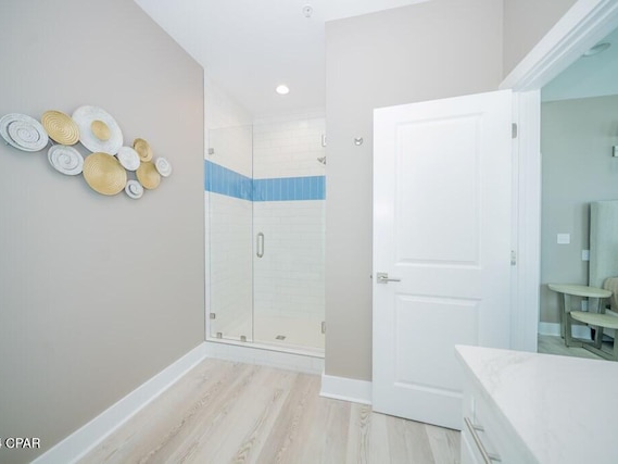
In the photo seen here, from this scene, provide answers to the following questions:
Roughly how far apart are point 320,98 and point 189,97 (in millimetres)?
1416

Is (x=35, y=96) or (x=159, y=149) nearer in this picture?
(x=35, y=96)

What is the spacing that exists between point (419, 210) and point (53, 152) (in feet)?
6.59

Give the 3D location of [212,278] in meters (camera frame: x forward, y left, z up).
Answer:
(2.44, 0.99, -0.48)

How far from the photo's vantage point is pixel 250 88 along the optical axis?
260cm

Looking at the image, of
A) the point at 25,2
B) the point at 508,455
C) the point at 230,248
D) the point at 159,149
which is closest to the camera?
the point at 508,455

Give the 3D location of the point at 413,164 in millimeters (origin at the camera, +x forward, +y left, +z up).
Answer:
(1496, -655, 423)

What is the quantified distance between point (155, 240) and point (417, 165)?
1.94 metres

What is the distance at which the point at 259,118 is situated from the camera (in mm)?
3210

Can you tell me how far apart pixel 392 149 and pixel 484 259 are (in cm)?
85

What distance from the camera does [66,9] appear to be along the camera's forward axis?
49.4 inches

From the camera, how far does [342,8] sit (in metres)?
1.62

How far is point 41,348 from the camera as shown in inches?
45.9

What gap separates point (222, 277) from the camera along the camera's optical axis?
2578 millimetres

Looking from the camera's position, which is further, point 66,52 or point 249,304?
point 249,304

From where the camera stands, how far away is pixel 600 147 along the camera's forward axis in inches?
60.1

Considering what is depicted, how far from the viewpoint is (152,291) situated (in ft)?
5.87

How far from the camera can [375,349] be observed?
62.3 inches

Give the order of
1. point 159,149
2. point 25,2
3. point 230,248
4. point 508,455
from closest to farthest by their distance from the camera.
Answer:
point 508,455
point 25,2
point 159,149
point 230,248

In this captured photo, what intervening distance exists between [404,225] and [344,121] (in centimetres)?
86

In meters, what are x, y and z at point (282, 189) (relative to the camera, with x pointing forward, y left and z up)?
(3.03, 0.33, 0.54)

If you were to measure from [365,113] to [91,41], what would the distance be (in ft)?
5.60

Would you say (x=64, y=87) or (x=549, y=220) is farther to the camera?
(x=549, y=220)
